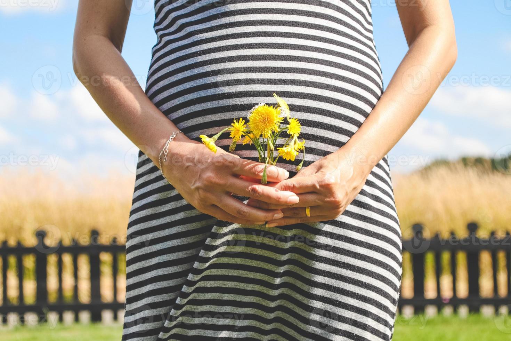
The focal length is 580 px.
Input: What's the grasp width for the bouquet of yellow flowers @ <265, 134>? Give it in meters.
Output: Approx. 0.118 meters.
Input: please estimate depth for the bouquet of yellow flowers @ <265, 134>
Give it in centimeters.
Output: Approx. 64.8 centimeters.
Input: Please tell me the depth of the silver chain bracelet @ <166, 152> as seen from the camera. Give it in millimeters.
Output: Approx. 677 millimeters.
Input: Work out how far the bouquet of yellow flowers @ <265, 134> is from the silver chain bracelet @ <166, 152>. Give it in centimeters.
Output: Approx. 12.1 centimeters.
